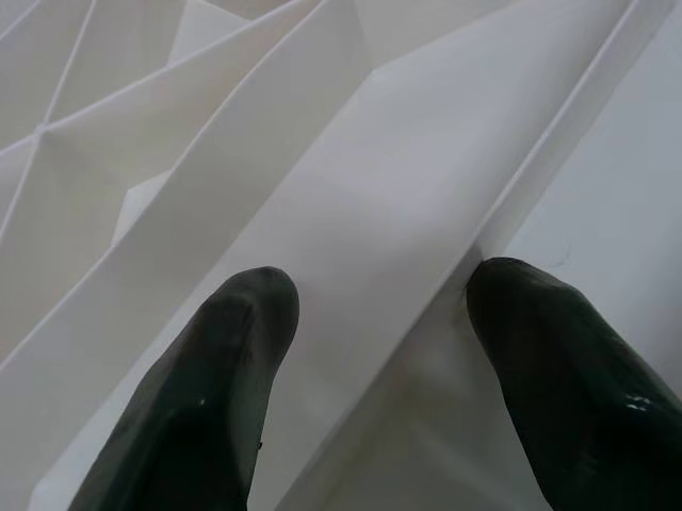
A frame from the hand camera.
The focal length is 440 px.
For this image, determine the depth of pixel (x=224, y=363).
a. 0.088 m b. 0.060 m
b.
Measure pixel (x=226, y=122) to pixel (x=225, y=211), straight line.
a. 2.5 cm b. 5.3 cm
a.
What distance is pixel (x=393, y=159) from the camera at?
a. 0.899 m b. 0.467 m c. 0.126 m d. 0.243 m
c.
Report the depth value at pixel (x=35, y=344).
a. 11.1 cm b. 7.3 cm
a.
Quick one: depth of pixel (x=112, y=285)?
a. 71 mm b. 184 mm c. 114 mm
c.
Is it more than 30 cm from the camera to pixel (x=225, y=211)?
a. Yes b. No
b.
